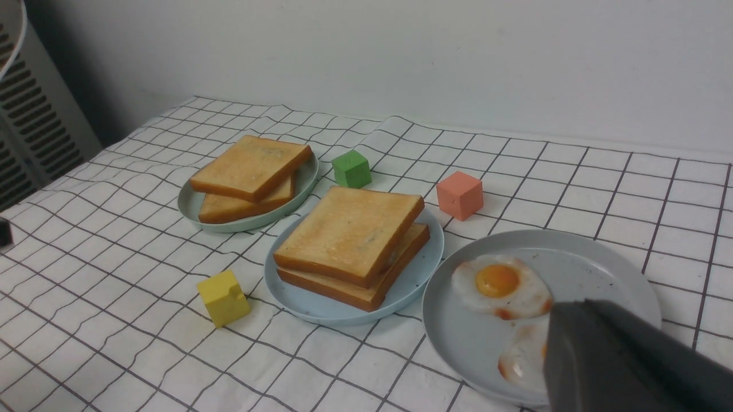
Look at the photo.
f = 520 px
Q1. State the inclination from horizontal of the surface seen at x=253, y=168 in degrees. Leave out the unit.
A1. 0

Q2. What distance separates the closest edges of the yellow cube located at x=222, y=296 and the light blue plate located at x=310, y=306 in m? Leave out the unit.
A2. 0.025

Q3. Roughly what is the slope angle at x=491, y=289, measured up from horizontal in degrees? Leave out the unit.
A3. 19

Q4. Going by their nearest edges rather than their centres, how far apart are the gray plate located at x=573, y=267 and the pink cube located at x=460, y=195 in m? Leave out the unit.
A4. 0.061

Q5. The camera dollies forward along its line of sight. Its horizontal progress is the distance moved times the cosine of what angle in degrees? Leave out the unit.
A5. 35

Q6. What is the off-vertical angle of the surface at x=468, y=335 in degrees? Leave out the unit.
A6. 88

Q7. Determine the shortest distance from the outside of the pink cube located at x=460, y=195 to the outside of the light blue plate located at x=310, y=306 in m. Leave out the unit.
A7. 0.031

